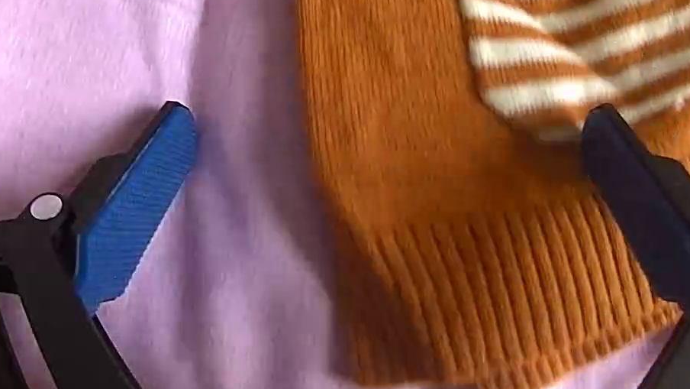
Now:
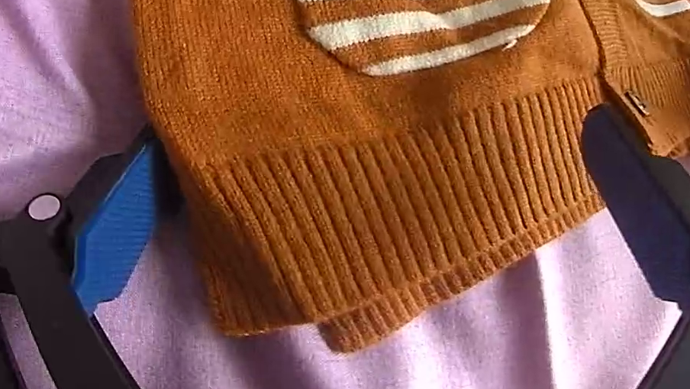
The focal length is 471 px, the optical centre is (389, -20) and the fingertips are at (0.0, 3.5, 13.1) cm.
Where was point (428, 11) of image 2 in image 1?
[598, 73]
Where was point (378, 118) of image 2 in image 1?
[546, 185]
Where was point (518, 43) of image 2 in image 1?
[686, 103]
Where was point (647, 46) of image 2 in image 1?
out of view
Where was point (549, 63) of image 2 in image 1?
out of view
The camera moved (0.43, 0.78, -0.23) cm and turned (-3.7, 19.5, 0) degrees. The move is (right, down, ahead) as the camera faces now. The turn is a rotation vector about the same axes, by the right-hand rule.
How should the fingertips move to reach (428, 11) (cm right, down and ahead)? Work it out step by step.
Same point in image 1: (598, 73)
Lens distortion: too large to triangulate
Estimated depth ≈ 13.6 cm
Right of the camera = (x - centre x) * depth / focal length = (428 - 389) * 13.6 / 471 = 1.1 cm
Down from the camera = (y - centre y) * depth / focal length = (11 - (-20)) * 13.6 / 471 = 0.9 cm
Offset = (right, down, depth) - fingertips = (1.1, 0.9, 13.6) - (0.0, 3.5, 13.1) = (1.1, -2.6, 0.5) cm
Between the fingers? no
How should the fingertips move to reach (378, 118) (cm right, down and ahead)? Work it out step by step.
Same point in image 1: (546, 185)
Lens distortion: too large to triangulate
Estimated depth ≈ 11.0 cm
Right of the camera = (x - centre x) * depth / focal length = (378 - 389) * 11.0 / 471 = -0.3 cm
Down from the camera = (y - centre y) * depth / focal length = (118 - (-20)) * 11.0 / 471 = 3.2 cm
Offset = (right, down, depth) - fingertips = (-0.3, 3.2, 11.0) - (0.0, 3.5, 13.1) = (-0.3, -0.3, -2.1) cm
Between the fingers? yes
